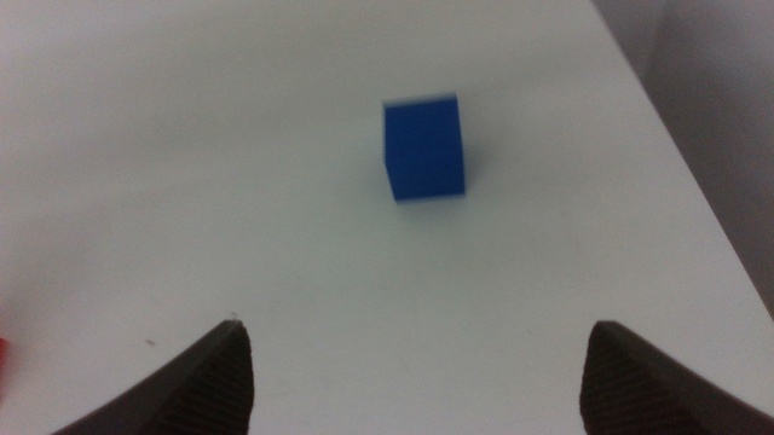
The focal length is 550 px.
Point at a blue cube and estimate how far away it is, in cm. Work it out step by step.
Position in the image: (423, 137)
Edges: (417, 102), (428, 197)
Span in pixels = sqrt((428 - 417)**2 + (197 - 102)**2) = 96 px
Actual span ~ 6.4 cm
Distance from the camera = focal length * actual span / span in pixels = 550 * 6.4 / 96 = 36.7 cm
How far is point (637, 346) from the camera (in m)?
0.10
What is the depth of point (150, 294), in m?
0.37
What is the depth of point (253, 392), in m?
0.12
